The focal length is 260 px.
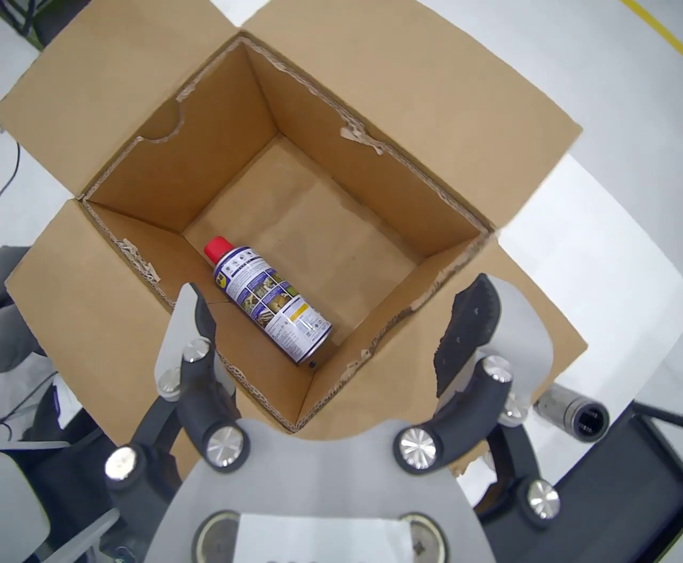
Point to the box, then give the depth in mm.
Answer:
[373, 102], 212 mm

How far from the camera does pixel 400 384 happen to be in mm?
201

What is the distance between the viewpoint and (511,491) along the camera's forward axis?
0.197 ft

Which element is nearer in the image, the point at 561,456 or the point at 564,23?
the point at 561,456

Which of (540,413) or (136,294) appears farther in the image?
(540,413)

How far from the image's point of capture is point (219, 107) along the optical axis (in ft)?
0.905

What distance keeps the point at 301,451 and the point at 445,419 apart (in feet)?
0.120

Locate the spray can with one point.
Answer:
(269, 299)

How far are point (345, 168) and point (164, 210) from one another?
241 mm

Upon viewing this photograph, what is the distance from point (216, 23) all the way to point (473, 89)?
250 mm

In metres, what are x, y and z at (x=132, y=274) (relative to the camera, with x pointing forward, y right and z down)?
(0.216, -0.179, 0.001)

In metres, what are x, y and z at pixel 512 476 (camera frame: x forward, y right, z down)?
(0.063, 0.047, 0.054)

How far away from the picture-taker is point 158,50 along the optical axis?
222 millimetres

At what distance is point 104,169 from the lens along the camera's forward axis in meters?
0.232

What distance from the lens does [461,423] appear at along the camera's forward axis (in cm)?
6.1

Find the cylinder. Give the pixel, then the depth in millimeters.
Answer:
(573, 412), 269 millimeters

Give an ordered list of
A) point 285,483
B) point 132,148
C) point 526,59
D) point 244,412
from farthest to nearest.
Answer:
point 526,59 > point 132,148 > point 244,412 > point 285,483

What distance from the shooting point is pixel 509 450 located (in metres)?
0.066

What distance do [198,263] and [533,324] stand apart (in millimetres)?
367

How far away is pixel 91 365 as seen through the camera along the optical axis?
0.209 meters
